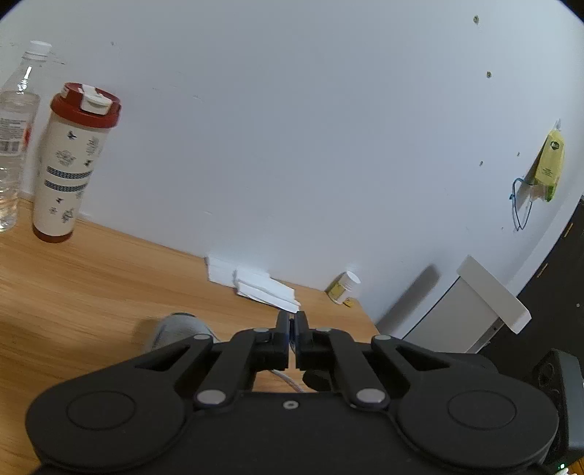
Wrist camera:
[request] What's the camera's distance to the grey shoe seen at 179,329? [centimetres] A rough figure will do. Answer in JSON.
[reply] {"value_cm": 22}
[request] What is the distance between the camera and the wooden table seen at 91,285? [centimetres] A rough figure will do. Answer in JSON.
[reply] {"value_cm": 25}
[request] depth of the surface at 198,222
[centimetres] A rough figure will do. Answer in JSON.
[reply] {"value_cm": 40}
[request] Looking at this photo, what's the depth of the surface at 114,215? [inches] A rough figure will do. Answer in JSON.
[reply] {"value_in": 13}
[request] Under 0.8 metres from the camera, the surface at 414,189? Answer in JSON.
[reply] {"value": true}
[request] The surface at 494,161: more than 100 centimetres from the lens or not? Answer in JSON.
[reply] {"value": false}
